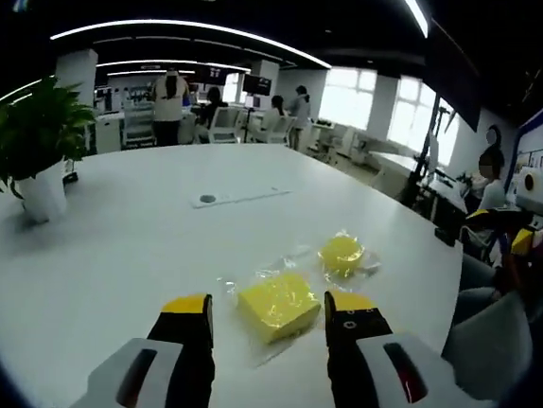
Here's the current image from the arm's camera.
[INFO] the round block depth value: 33.0 centimeters.
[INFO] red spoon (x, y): No red spoon in this image.
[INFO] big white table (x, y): (104, 258)
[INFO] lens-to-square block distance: 22.2 centimeters.
